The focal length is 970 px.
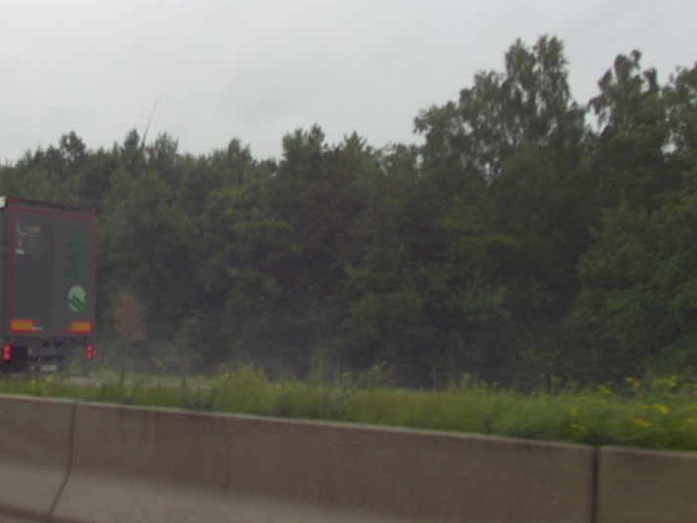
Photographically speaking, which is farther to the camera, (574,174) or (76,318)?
(574,174)

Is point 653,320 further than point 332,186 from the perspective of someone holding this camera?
No

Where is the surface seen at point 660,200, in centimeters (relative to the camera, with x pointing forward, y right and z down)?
(5489, 1603, -308)

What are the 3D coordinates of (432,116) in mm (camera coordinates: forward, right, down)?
(59005, 4657, -8223)

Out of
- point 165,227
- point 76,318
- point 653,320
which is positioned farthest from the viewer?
point 653,320

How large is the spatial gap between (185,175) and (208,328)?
306 cm

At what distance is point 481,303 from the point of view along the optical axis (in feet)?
169

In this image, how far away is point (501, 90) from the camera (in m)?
58.9

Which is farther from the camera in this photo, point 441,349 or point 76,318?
point 441,349

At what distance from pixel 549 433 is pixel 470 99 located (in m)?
56.5

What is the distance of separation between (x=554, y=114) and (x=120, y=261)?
141 feet

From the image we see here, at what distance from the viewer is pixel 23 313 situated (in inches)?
692

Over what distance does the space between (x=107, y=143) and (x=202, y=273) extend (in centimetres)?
323

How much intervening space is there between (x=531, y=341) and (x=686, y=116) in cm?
1337

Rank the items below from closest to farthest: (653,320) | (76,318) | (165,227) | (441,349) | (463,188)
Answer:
(76,318) < (165,227) < (653,320) < (441,349) < (463,188)

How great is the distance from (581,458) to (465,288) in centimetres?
4914

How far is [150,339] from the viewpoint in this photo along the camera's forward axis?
1896cm

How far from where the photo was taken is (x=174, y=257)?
62.9ft

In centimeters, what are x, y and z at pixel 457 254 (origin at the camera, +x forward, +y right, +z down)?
(5377, 562, -35)

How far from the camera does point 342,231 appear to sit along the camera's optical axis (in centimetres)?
5661

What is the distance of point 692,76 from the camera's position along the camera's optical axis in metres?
57.4

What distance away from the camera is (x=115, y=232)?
59.3 ft

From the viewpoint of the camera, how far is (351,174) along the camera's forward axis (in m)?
58.7
